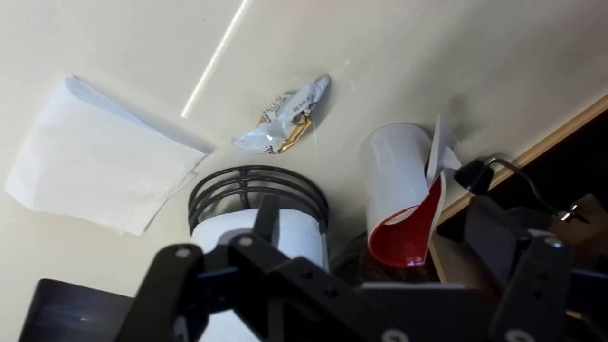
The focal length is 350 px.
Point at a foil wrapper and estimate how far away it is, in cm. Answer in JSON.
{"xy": [286, 120], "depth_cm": 27.7}
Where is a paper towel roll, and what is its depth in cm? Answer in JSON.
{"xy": [300, 239], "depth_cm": 33.1}
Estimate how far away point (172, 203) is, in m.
0.406
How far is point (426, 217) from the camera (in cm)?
33.3
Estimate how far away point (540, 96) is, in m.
0.325
